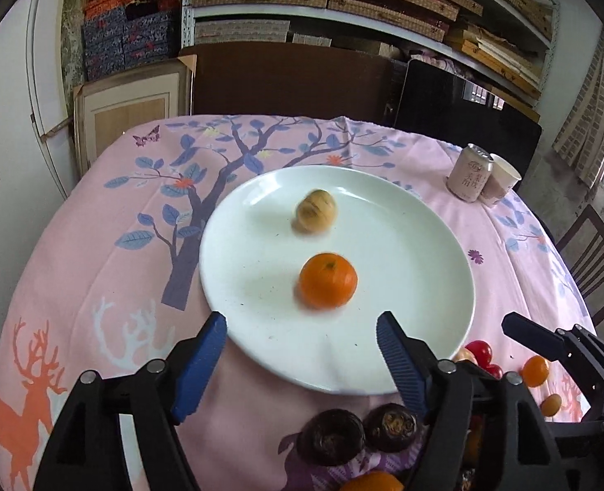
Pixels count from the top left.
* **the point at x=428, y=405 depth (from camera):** 61 mm.
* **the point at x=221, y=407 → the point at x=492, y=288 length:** 318 mm.
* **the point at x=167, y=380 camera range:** 67 mm.
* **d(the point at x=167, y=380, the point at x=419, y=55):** 1338 mm.
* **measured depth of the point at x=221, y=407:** 144 mm.
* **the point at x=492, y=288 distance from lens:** 248 mm.
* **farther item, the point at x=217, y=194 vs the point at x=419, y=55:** The point at x=419, y=55.
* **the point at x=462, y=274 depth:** 215 mm.
